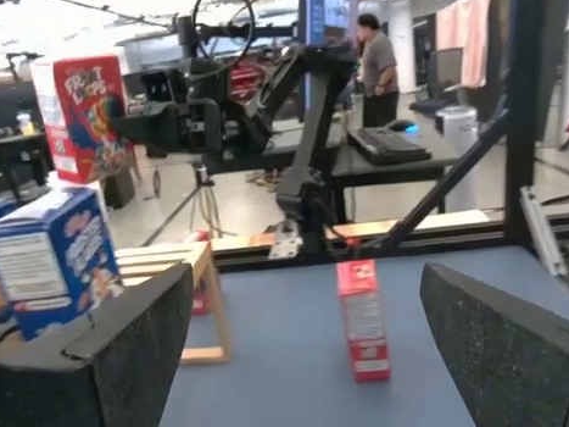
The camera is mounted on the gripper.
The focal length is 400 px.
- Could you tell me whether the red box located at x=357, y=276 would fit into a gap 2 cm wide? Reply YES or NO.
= NO
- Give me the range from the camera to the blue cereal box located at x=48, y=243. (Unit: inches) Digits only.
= 9.0
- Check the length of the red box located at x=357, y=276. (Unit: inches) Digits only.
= 5.3
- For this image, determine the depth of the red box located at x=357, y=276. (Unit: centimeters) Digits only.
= 43.5
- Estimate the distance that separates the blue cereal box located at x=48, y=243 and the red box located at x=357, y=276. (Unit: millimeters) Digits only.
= 310
